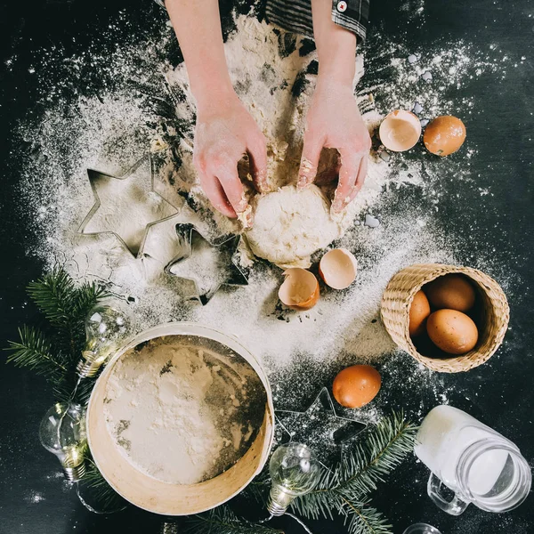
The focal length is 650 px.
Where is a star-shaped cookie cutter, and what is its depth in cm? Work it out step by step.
Position in the image: (132, 221)
Edge pixels: (88, 235), (154, 186)
Size in the image = √((154 − 88)² + (235 − 186)²) = 82 px
True size ≈ 9.8 cm
Distance from the camera = focal length × true size ÷ size in the image = 650 × 9.8 ÷ 82 = 77.7 cm
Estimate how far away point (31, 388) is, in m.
0.793
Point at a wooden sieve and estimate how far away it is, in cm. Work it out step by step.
Position in the image: (162, 489)
Edge pixels: (137, 505), (237, 340)
Size in the image = √((237 − 137)² + (505 − 340)²) = 193 px
True size ≈ 20.7 cm
Distance from the camera = focal length × true size ÷ size in the image = 650 × 20.7 ÷ 193 = 69.7 cm
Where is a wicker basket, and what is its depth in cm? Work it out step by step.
Position in the image: (488, 318)
Edge pixels: (383, 295), (505, 331)
Size in the image = √((505 − 383)² + (331 − 295)²) = 127 px
True size ≈ 13.2 cm
Distance from the camera = focal length × true size ÷ size in the image = 650 × 13.2 ÷ 127 = 67.6 cm
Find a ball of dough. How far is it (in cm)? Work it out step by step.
Position in the image: (292, 225)
Edge pixels: (250, 246), (329, 207)
Size in the image = √((329 − 250)² + (246 − 207)²) = 88 px
True size ≈ 10.3 cm
Distance from the camera = focal length × true size ÷ size in the image = 650 × 10.3 ÷ 88 = 76.1 cm
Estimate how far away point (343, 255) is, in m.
0.772
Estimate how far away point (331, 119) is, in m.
0.735
